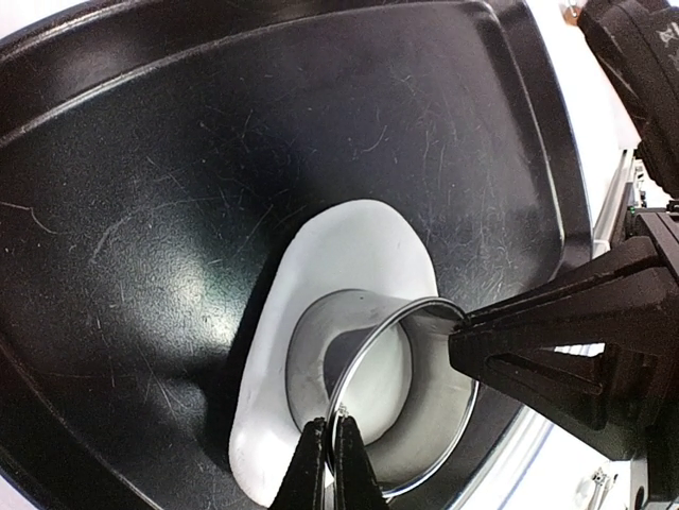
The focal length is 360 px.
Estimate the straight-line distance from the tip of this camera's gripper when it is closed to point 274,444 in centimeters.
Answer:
2.6

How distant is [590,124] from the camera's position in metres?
0.303

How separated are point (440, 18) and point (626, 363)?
0.569 ft

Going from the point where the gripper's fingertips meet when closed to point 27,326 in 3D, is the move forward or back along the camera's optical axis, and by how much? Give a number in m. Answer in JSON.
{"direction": "back", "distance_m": 0.023}

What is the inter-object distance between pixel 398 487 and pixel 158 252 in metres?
0.109

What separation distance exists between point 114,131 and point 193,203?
0.031 meters

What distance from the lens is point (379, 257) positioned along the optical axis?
0.424 feet

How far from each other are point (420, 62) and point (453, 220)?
74 mm

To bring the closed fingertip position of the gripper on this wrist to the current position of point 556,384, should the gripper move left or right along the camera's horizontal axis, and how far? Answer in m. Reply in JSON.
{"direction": "right", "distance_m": 0.074}

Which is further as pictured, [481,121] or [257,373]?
[481,121]

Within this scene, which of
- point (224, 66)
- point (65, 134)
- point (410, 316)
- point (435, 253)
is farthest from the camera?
point (435, 253)

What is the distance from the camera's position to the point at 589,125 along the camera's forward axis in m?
0.299

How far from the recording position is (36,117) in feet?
0.226

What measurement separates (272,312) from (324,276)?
2.1 centimetres

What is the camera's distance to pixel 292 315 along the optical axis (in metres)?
0.110

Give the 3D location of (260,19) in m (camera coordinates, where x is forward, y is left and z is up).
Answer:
(0.102, 0.023, 0.076)

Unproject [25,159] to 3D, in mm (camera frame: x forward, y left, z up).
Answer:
(68, 78, 23)

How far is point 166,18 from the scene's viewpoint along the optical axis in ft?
0.280

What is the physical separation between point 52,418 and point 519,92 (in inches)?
11.07

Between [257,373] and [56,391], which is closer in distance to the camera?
[56,391]

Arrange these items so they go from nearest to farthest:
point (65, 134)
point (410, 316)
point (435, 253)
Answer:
point (65, 134) → point (410, 316) → point (435, 253)

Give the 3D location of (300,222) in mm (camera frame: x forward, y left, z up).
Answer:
(115, 9, 8)

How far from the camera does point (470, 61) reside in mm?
168

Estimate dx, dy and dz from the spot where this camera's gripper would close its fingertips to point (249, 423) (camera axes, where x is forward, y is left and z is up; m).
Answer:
(0.009, 0.024, -0.002)

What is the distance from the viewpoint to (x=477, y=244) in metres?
0.172

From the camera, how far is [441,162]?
0.154 metres

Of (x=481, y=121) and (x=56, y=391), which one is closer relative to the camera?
(x=56, y=391)
